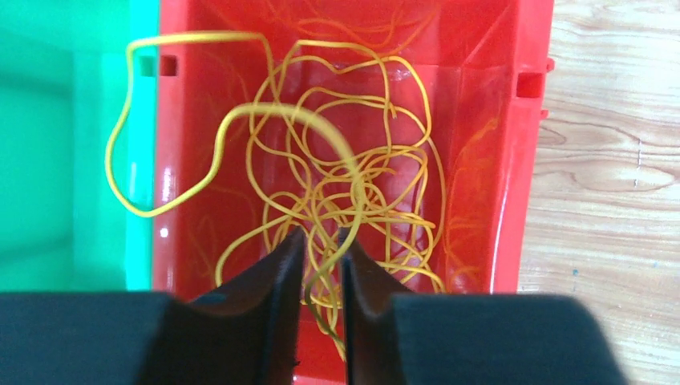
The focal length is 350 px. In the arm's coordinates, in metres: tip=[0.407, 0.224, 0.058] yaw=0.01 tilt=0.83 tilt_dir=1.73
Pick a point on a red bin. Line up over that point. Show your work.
Red bin: at (172, 119)
Going straight down, the gripper lands at: (336, 224)
Offset right in the image ~ -0.043 m
Offset up in the image ~ 0.044 m
Image right, in the arm's axes = (cos(yaw), sin(yaw)) = (cos(0.01), sin(0.01)) = (1.000, 0.010)
Image up, in the arm's axes = (-sin(yaw), cos(yaw)) = (-0.010, 1.000)
Move = offset right * image right + offset up * image up = -0.043 * (1.000, 0.010) + 0.044 * (-0.010, 1.000) = (-0.043, 0.044) m
Target = tip + move = (0.407, 0.224) + (-0.043, 0.044) = (0.364, 0.268) m
Length of the move = sqrt((-0.043)**2 + 0.044**2) = 0.062 m
Lined up to begin with (within 0.02 m)? 0.062 >= 0.02, so no
